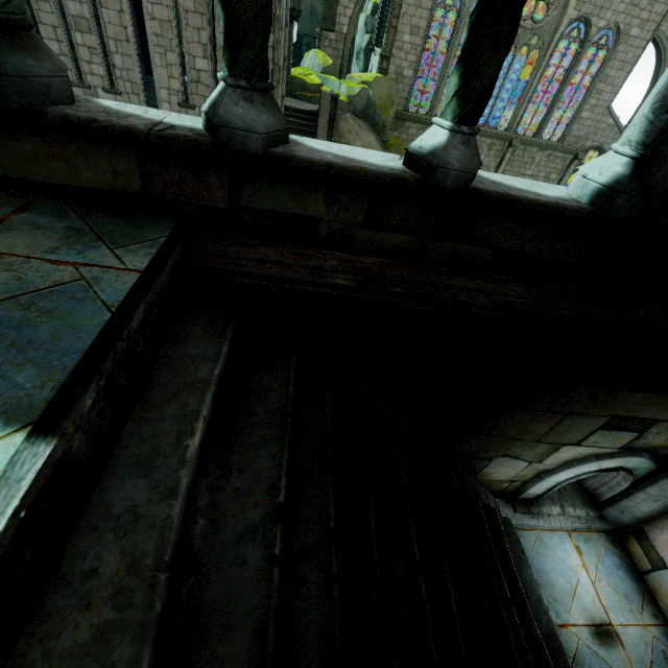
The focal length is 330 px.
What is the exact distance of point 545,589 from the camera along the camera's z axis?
3621 millimetres

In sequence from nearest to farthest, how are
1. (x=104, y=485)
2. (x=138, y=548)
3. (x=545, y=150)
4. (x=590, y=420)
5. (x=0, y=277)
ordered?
(x=138, y=548)
(x=104, y=485)
(x=0, y=277)
(x=590, y=420)
(x=545, y=150)

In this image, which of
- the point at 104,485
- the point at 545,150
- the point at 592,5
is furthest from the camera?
the point at 545,150

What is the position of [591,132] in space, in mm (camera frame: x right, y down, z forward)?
(19968, -15675, 25922)

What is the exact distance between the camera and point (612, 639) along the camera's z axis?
340cm

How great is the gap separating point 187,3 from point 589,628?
15.6m

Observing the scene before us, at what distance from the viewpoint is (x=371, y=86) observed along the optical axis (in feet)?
68.6

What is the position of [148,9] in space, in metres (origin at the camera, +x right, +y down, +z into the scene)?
(-5.39, -9.43, 9.72)

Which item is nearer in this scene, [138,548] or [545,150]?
[138,548]

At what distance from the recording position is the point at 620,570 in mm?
3898

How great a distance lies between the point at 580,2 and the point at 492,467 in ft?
103

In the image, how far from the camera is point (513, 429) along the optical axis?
310 cm

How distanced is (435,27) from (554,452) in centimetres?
7143

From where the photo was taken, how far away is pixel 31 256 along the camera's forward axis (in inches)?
49.9

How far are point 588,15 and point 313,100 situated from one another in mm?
18690

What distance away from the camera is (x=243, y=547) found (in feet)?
3.81

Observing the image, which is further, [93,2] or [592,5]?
[592,5]

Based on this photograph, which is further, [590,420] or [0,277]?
[590,420]

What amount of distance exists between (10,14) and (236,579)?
2205mm

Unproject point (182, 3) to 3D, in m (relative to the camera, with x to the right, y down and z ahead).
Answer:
(-4.38, -9.52, 9.62)

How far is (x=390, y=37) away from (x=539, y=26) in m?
9.58

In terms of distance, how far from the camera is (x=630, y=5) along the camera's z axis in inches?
830

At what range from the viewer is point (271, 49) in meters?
10.2
